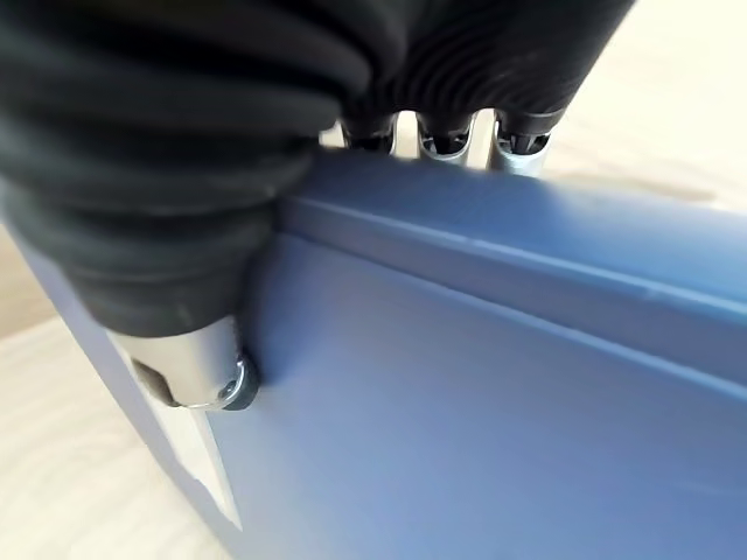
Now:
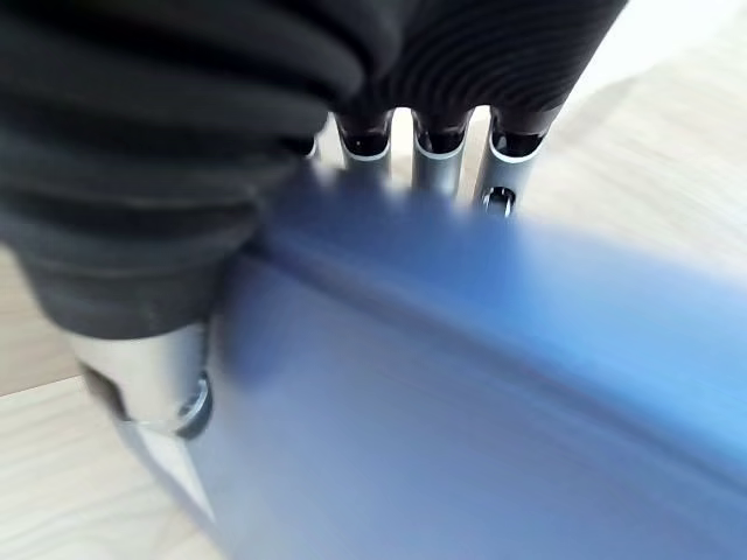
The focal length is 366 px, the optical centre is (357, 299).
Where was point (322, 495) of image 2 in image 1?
hidden
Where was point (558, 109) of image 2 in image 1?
on the gripper
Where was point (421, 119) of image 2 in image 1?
on the gripper
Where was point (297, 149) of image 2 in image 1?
on the gripper
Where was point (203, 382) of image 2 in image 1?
on the gripper
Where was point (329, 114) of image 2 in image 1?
on the gripper
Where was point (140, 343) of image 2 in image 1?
moved
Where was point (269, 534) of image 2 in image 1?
hidden
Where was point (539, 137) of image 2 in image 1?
on the gripper
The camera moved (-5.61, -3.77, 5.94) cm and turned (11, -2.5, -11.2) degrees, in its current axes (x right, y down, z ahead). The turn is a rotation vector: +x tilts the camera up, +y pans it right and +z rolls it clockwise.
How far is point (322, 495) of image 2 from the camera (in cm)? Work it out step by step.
Match in image 1: hidden, so can't triangulate
Depth by eye ≈ 12.5 cm
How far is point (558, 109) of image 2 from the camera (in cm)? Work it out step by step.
Match in image 1: it moves with the camera, so can't triangulate
Depth by eye ≈ 9.0 cm
